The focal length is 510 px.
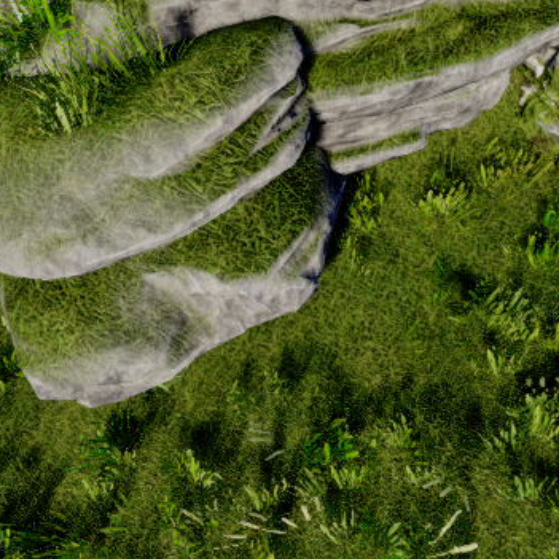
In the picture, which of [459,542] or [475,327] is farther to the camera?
[475,327]

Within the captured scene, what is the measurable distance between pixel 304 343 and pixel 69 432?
2769mm

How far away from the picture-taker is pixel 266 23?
14.3ft

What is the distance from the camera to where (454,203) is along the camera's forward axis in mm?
6096

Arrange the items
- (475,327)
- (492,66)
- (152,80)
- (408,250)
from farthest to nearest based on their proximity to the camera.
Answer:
(408,250)
(475,327)
(492,66)
(152,80)

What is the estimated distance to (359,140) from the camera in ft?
17.5

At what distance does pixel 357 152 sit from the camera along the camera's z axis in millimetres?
5317

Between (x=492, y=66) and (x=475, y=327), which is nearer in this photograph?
(x=492, y=66)

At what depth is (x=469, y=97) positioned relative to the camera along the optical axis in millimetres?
5096

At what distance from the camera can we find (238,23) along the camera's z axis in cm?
456

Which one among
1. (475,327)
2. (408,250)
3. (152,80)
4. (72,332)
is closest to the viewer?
(152,80)

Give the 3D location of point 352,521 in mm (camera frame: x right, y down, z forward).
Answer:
(614, 2087, 5019)

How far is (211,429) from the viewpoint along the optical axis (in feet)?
18.2

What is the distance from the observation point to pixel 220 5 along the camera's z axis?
4413 mm

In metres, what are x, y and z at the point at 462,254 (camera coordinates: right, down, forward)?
(2.07, -0.35, 6.08)

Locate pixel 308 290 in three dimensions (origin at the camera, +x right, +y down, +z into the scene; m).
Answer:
(0.24, 0.06, 4.84)

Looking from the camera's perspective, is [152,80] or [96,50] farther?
[96,50]

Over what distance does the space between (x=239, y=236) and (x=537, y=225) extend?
3.71 m

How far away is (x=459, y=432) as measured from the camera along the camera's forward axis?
16.9ft

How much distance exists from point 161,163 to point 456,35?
10.3 feet

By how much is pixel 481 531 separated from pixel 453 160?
13.1 ft

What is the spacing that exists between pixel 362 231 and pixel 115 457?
3709 mm

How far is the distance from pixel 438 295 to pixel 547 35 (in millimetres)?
2832
